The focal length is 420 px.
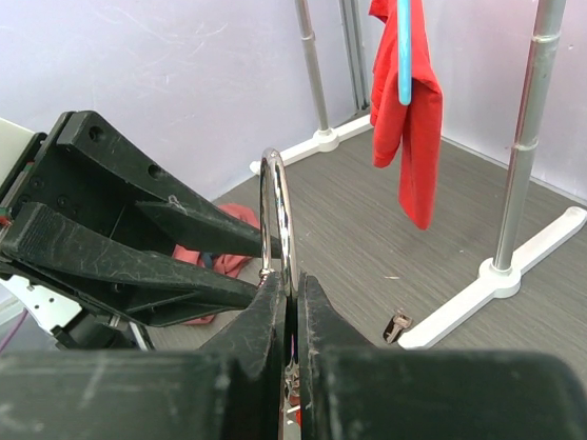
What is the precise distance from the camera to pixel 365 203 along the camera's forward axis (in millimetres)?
798

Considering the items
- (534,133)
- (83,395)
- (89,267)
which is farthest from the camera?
(534,133)

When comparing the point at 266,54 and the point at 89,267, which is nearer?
the point at 89,267

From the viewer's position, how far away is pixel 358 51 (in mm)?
988

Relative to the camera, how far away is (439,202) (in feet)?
2.48

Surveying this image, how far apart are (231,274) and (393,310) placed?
29.1 cm

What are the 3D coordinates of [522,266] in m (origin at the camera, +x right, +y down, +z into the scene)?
(0.337, 0.069, 0.599)

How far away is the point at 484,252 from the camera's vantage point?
2.152ft

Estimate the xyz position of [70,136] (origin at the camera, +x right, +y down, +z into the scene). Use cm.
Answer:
(-10.0, -3.8, 18.7)

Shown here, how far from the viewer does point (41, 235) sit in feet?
0.56

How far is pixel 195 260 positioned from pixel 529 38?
63.8cm

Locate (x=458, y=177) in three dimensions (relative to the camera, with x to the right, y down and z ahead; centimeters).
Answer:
(31.8, -8.2, 79.2)

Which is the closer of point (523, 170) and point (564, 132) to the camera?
point (523, 170)

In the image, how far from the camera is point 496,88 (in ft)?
2.41

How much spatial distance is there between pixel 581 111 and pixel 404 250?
0.34 m

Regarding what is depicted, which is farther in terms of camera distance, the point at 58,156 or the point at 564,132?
the point at 564,132

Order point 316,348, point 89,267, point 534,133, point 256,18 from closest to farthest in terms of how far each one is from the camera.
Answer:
point 316,348
point 89,267
point 534,133
point 256,18

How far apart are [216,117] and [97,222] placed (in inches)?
28.61

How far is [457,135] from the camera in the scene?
2.848 feet

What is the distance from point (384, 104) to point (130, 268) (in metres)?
0.33

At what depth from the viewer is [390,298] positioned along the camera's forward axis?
636 millimetres

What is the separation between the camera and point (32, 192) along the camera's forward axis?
18.0 centimetres
